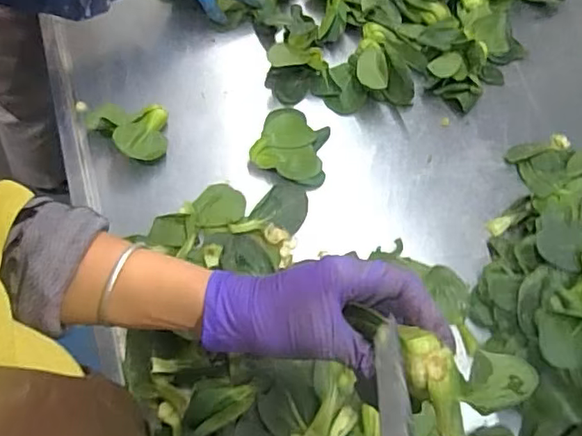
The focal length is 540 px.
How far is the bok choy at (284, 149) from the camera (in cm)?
68.2
